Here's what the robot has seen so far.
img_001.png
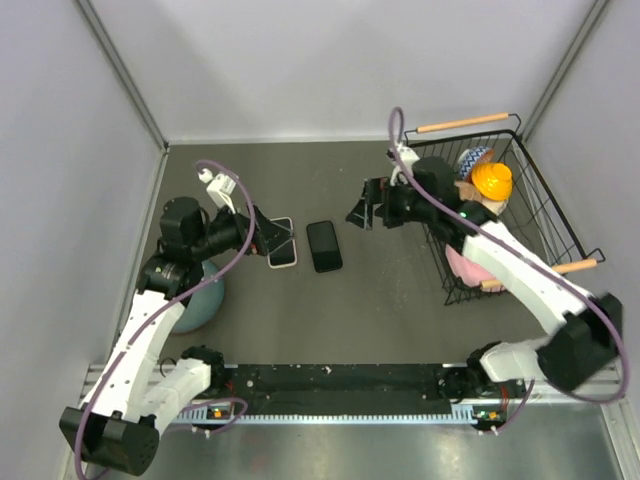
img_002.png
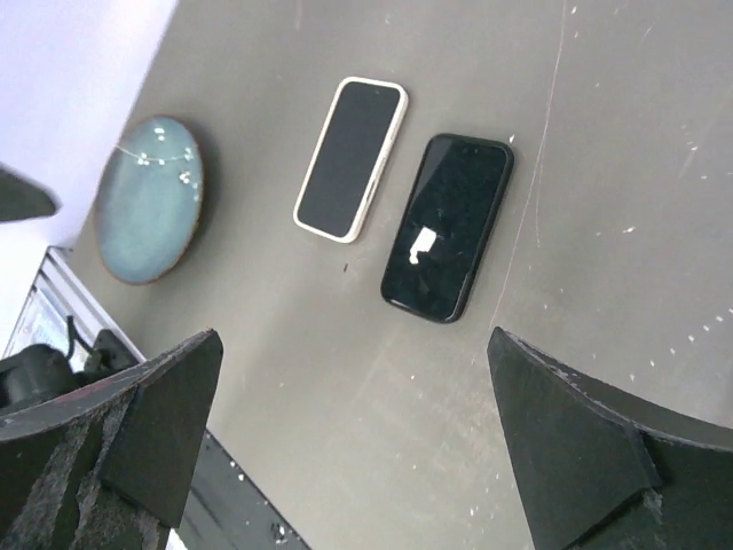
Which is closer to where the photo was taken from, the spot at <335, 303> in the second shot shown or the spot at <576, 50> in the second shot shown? The nearer one is the spot at <576, 50> in the second shot shown.
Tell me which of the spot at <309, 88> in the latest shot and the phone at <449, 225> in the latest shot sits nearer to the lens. The phone at <449, 225> in the latest shot is in front.
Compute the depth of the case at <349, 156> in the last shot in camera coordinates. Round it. The camera is 42 cm from the case at <349, 156> in the last shot.
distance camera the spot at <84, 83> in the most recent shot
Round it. Looks like 60 cm.
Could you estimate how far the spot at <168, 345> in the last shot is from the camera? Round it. The spot at <168, 345> in the last shot sits about 54 cm away.
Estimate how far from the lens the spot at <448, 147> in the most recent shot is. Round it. 38 cm from the camera.
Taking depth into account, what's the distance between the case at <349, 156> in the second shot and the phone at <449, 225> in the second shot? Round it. approx 12 cm
